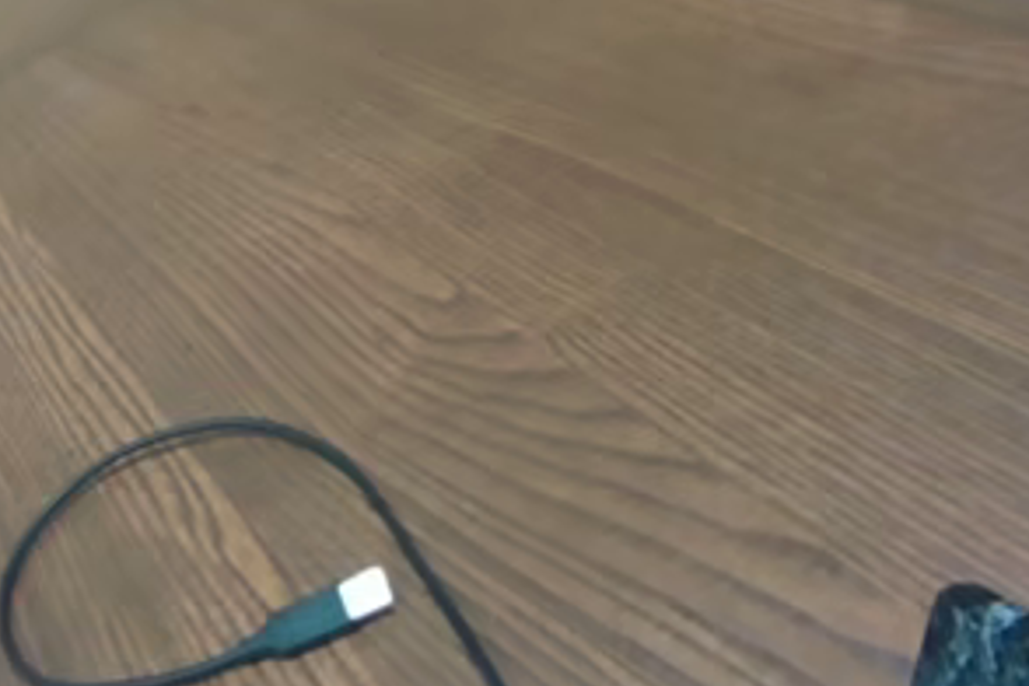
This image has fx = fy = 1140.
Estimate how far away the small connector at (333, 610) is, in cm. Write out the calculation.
Actual size ~ 4.7 cm
Edges: (248, 653), (386, 584)
Apparent size = sqrt((386 - 248)**2 + (653 - 584)**2) = 154 px
Distance from the camera = focal length * actual size / apparent size = 1140 * 4.7 / 154 = 34.8 cm
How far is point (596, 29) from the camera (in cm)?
59.9
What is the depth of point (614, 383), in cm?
39.7
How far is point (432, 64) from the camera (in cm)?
62.5
